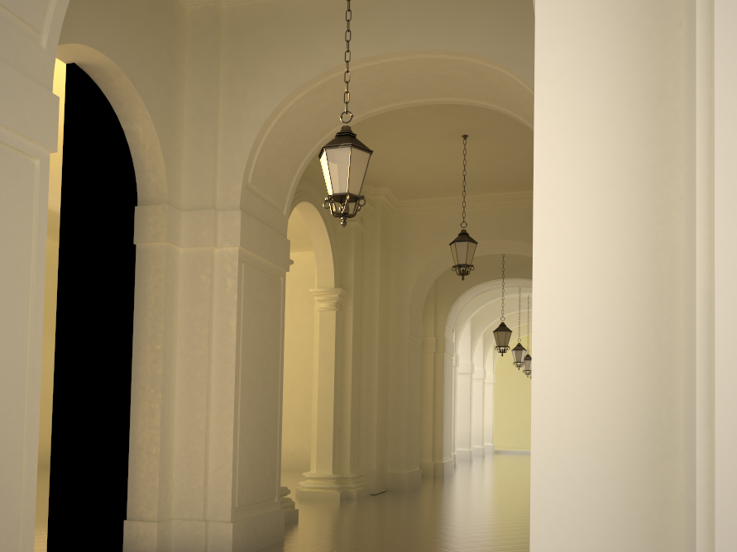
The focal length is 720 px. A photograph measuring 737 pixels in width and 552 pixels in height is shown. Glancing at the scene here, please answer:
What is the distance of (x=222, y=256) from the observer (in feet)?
27.9

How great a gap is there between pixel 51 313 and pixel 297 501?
11615mm

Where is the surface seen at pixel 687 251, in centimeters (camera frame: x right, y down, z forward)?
(114, -8, 266)

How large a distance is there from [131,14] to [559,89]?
20.3ft

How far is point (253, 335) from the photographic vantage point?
8705 mm

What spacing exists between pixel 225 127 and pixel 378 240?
24.7ft

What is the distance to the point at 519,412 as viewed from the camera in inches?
1620

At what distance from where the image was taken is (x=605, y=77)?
303cm

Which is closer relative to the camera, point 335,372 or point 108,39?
point 108,39

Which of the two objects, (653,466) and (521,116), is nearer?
(653,466)

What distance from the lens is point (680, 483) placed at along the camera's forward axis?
2.65 meters

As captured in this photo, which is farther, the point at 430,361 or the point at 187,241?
the point at 430,361

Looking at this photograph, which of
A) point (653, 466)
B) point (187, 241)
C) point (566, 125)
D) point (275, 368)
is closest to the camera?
point (653, 466)

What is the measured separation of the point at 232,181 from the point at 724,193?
6826mm

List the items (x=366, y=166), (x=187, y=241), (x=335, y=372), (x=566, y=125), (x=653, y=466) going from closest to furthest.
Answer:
1. (x=653, y=466)
2. (x=566, y=125)
3. (x=366, y=166)
4. (x=187, y=241)
5. (x=335, y=372)

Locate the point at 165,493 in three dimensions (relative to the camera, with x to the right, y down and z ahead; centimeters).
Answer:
(-229, 245, 788)

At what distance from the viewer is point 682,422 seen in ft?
8.75

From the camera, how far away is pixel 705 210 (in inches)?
97.6

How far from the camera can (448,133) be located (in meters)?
13.1

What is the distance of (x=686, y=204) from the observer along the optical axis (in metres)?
2.74

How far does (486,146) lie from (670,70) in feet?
35.6

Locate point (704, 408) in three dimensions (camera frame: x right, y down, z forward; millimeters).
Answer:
(1097, 433, 2354)

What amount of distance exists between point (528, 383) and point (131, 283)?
117 ft
